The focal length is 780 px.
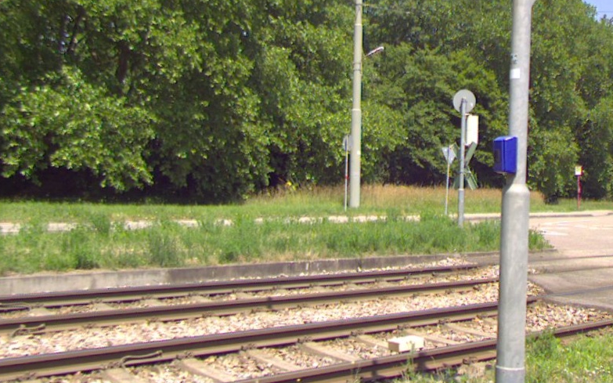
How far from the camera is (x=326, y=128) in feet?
124

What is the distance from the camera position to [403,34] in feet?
230

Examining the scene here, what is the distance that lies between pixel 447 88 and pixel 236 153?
26953 millimetres

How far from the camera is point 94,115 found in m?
31.3

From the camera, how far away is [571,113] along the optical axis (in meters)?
71.7

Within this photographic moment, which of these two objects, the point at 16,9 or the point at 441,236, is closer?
the point at 441,236

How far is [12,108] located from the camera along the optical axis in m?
29.2

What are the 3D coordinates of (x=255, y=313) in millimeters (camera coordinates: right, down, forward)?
(-548, 1303, 8704)

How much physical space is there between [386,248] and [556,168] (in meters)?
58.4

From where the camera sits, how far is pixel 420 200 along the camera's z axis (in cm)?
3436

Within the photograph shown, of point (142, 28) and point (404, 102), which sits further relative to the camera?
point (404, 102)

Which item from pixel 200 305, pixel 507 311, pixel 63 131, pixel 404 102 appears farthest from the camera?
pixel 404 102

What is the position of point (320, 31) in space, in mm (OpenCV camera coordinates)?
(827, -8341, 42204)

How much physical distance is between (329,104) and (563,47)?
32.8 meters

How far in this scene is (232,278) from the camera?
1139cm

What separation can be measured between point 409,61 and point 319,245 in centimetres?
4755

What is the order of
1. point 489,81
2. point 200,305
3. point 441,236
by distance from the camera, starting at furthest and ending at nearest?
point 489,81 → point 441,236 → point 200,305

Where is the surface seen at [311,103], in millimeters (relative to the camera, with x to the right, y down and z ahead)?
(326, -4242, 39260)

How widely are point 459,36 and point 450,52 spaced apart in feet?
8.42

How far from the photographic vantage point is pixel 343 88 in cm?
4362

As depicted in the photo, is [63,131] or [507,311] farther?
[63,131]

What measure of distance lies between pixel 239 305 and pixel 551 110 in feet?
223

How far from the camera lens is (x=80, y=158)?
28612mm
